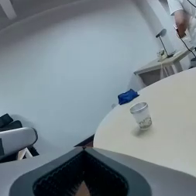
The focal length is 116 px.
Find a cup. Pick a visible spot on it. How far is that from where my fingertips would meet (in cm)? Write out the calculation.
Where the fingertips would meet: at (80, 147), depth ≈ 10.7 cm
Cup: at (140, 116), depth ≈ 40.3 cm
Forward = object depth - fingertip depth = 40.3 - 10.7 = 29.6 cm
Right of the fingertips ≈ 20.1 cm
Down from the fingertips ≈ 3.3 cm
Total distance = √(forward² + right² + down²) = √(29.6² + 20.1² + 3.3²) = 35.9 cm
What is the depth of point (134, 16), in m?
2.30
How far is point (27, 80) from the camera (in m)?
1.82
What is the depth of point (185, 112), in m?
0.36
